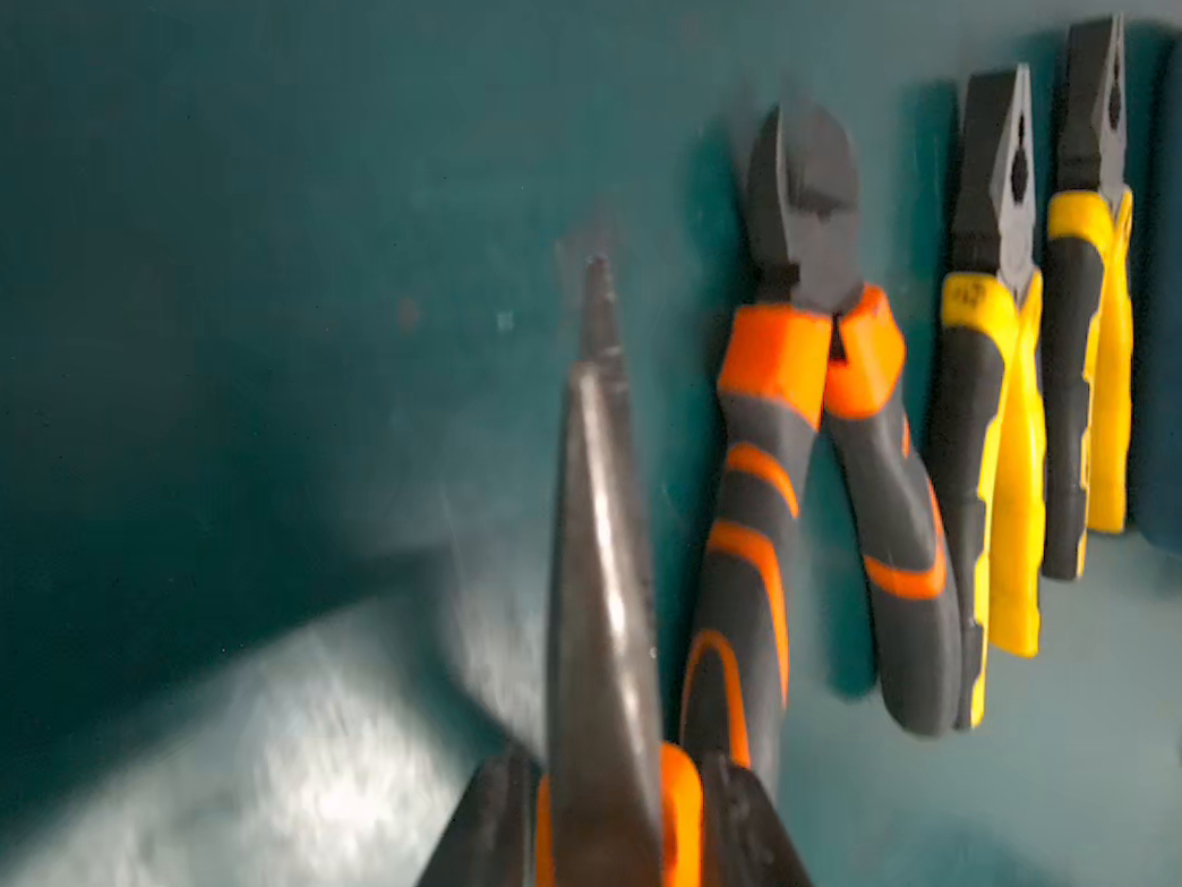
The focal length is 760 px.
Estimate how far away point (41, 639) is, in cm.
8.8
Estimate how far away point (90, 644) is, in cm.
9.1
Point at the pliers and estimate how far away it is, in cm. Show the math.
Position in the image: (988, 408)
Endpoints: (985, 74), (985, 667)
Apparent span = 667 - 74 = 593 px
Physical span ≈ 15.6 cm
Depth = focal length * physical span / apparent span = 760 * 15.6 / 593 = 20.0 cm
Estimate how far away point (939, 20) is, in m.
0.20
